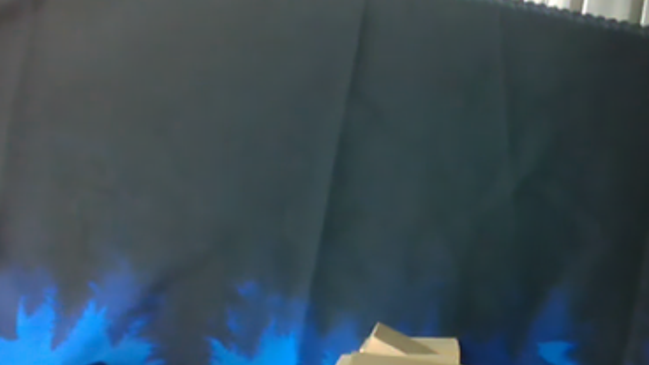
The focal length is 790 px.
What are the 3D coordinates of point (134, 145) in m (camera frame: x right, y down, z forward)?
(-0.127, -0.025, 0.560)

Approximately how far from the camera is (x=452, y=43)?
21.09 inches

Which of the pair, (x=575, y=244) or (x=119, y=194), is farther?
(x=119, y=194)

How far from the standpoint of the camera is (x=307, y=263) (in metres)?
0.541

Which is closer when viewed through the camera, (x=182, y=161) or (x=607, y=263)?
(x=607, y=263)

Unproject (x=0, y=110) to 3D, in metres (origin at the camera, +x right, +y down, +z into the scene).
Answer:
(-0.218, -0.049, 0.573)

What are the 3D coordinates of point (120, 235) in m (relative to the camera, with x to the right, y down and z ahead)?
(-0.137, 0.036, 0.558)

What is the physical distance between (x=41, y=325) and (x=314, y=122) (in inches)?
9.03

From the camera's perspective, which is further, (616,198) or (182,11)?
(182,11)

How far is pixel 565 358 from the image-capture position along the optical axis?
0.515m

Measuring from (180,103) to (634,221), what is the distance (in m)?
0.316

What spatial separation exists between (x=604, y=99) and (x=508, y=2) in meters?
0.092

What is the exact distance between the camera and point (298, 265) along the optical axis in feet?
1.776

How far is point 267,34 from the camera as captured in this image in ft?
1.811

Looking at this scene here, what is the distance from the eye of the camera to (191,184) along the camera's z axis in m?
0.554

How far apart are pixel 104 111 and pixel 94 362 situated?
16.9 centimetres

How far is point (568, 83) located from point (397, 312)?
19.3 centimetres

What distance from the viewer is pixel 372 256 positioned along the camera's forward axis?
0.535m

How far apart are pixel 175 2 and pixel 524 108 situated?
0.812 ft

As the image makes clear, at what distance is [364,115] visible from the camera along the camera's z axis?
0.541 metres

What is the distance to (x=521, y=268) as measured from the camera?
522 mm
